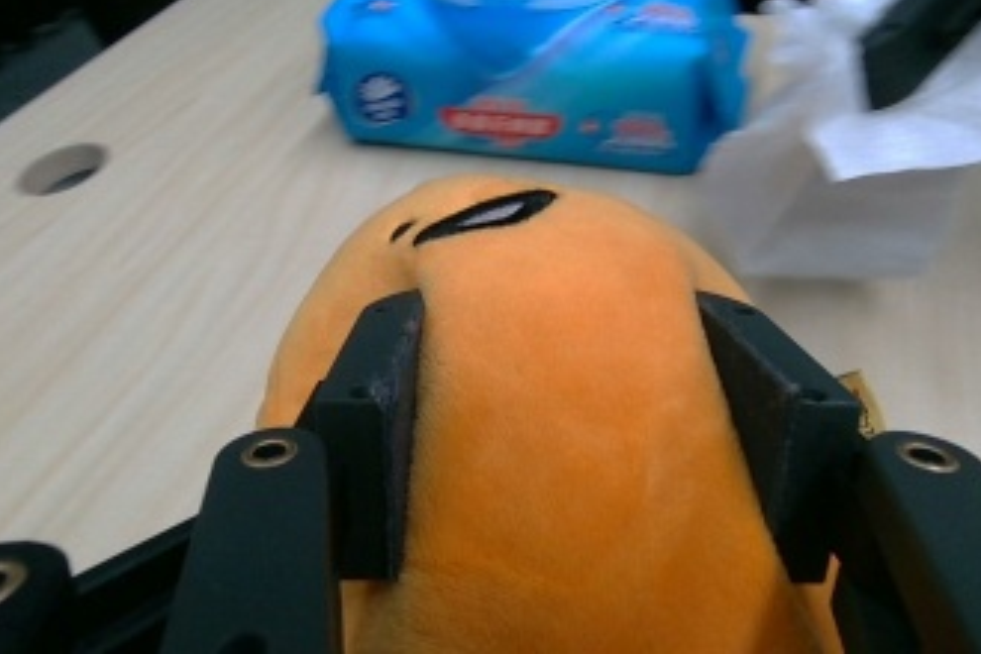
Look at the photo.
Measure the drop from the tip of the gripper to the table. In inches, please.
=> 4.7 inches
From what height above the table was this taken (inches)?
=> 8.0 inches
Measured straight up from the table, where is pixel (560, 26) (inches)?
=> 2.6 inches
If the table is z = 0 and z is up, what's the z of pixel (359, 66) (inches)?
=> 1.9 inches
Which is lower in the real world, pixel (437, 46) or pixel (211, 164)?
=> pixel (211, 164)
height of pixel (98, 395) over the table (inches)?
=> 0.0 inches
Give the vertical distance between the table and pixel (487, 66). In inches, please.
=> 2.1 inches
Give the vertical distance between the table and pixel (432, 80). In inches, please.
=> 1.7 inches
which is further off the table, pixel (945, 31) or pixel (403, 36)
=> pixel (945, 31)
